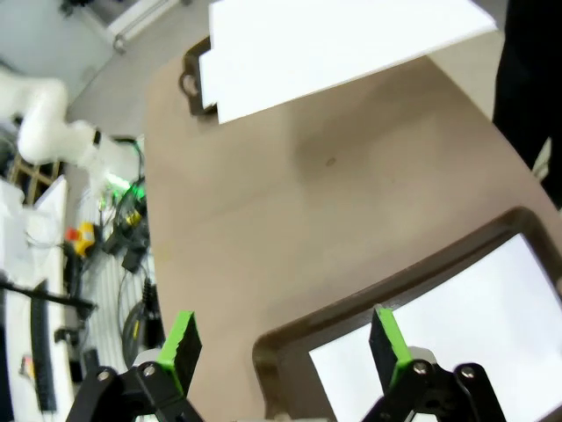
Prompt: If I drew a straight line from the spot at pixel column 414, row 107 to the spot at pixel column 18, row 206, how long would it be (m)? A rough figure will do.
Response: 1.33 metres

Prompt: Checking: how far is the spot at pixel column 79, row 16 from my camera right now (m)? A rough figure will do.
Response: 3.15 metres

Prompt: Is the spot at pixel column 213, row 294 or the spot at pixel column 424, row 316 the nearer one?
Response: The spot at pixel column 424, row 316

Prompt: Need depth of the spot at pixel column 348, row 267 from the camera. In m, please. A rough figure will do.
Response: 0.39 metres

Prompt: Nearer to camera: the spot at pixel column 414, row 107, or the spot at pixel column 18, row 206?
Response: The spot at pixel column 414, row 107

